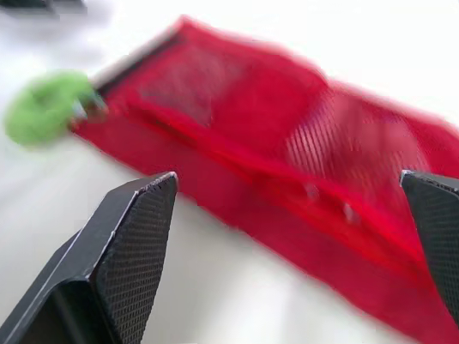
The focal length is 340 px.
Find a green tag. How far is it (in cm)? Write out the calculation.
Location: (42, 110)
Edges: (5, 131), (92, 85)
Span in pixels = sqrt((92 - 5)**2 + (131 - 85)**2) = 98 px
Real span ~ 7.7 cm
Depth = focal length * real span / span in pixels = 340 * 7.7 / 98 = 26.7 cm
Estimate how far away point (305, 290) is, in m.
0.200
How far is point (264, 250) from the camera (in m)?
0.215
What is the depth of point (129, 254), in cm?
6.7
